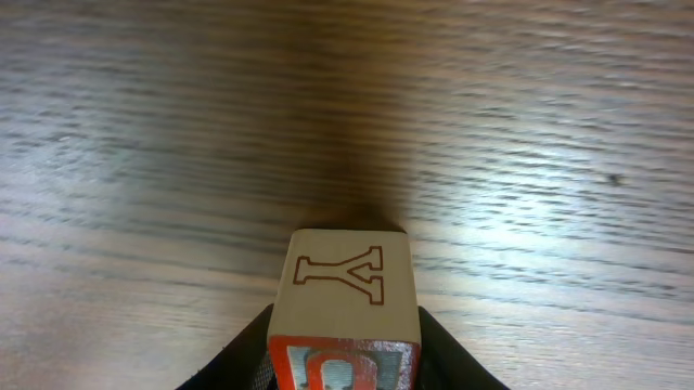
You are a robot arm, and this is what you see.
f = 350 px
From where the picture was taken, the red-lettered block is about 68mm away.
